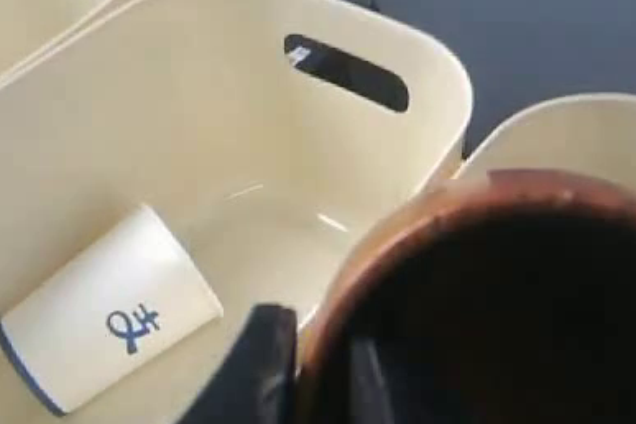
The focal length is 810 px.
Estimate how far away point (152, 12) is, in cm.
38.1
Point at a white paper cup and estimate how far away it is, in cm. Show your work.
Pixel: (133, 294)
Opposite edges: (69, 263), (137, 365)
Apparent size = √((137 − 69)² + (365 − 263)²) = 123 px
True size ≈ 5.8 cm
Depth = focal length × true size / apparent size = 810 × 5.8 / 123 = 38.2 cm
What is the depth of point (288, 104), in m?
0.428
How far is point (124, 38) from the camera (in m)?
0.376
